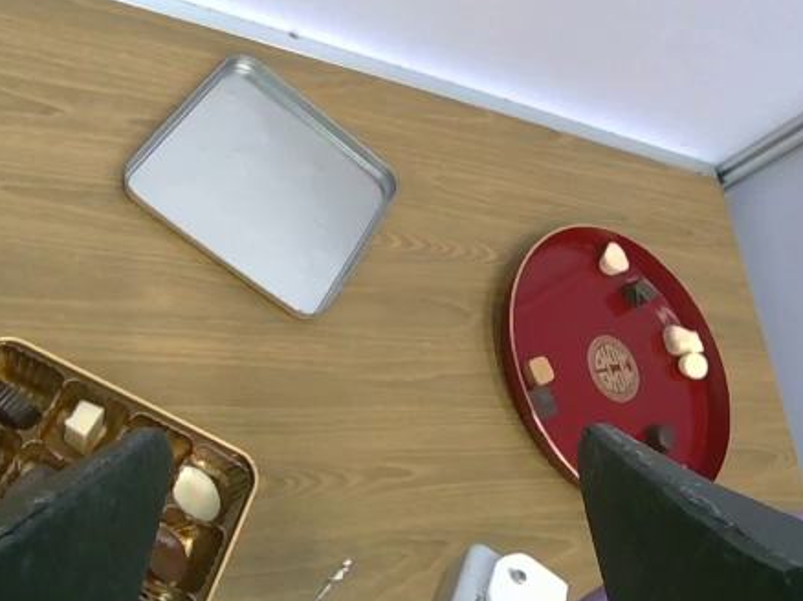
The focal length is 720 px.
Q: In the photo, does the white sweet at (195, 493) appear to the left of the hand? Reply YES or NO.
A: YES.
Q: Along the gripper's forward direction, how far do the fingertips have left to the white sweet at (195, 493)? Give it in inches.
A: The white sweet at (195, 493): 5.7 inches.
